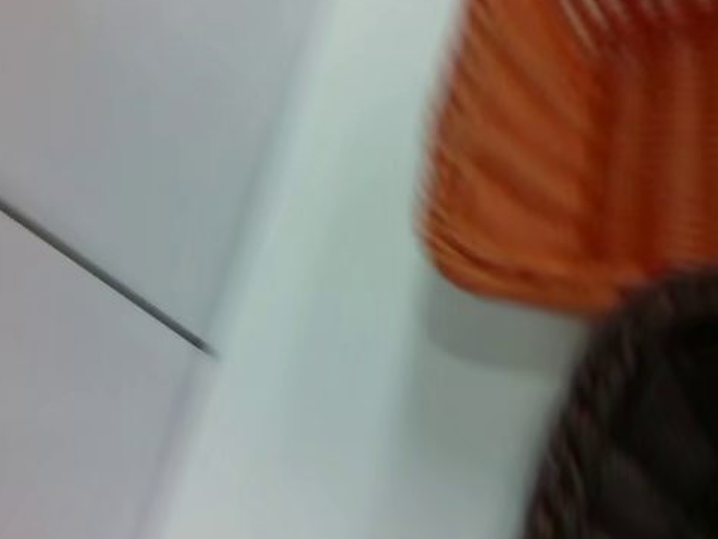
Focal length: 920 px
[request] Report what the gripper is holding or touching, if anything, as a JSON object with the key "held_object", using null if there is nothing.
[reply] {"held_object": null}
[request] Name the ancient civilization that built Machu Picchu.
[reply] The Inca
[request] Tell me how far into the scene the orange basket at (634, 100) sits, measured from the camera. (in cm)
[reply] 41.5 cm
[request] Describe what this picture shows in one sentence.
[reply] A blurry, tilted view shows an orange ribbed basket and a dark, rough-edged object on a pale white surface, with light grey panels split by a dark seam on the left.
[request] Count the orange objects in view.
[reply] Just one
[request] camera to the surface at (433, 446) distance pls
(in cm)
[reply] 39.1 cm
